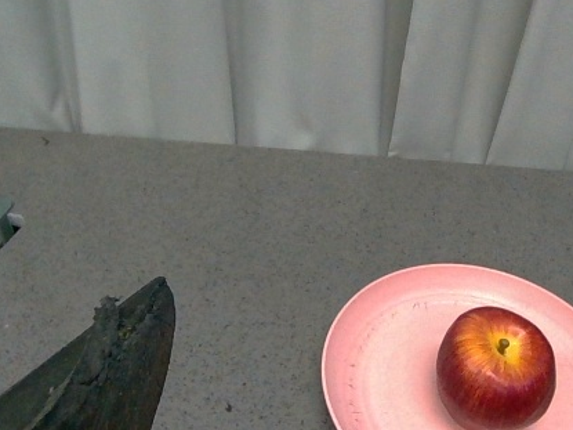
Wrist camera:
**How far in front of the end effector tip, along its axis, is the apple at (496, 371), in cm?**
16.4 cm

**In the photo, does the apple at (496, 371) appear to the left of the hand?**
No

